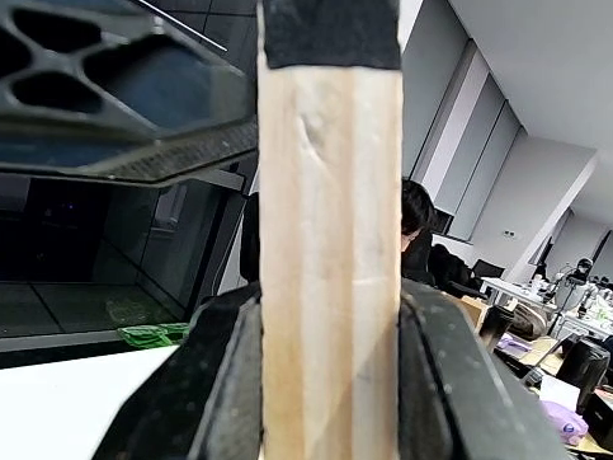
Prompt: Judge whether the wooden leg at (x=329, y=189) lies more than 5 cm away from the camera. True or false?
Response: True.

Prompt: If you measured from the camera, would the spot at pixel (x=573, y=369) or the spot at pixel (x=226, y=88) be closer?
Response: The spot at pixel (x=226, y=88).

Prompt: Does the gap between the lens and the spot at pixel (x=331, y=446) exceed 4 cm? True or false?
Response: True.

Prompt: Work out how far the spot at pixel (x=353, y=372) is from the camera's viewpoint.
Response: About 7.3 cm.

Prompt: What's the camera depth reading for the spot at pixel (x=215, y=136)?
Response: About 8.6 cm.

